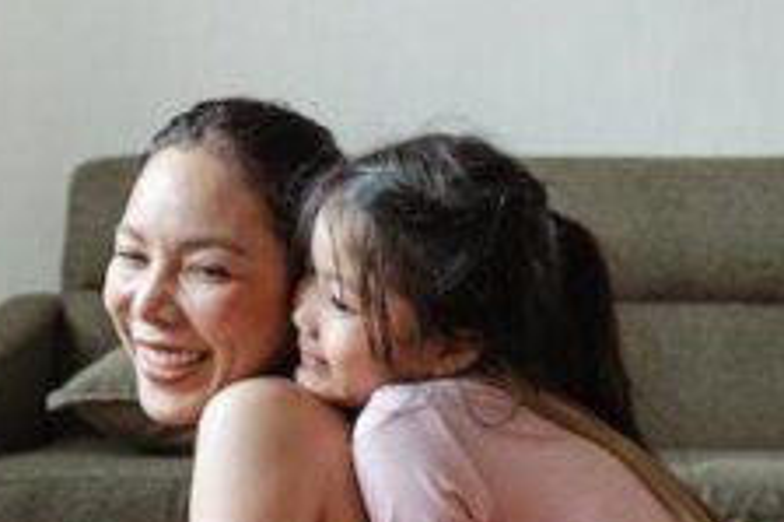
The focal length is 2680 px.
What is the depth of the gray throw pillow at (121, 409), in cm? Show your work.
Edge pixels: (102, 353), (185, 451)
Real size ≈ 14.4 cm
Size in the image = √((185 − 102)² + (451 − 353)²) = 128 px
Distance from the camera = focal length × real size ÷ size in the image = 2680 × 14.4 ÷ 128 = 301.5 cm
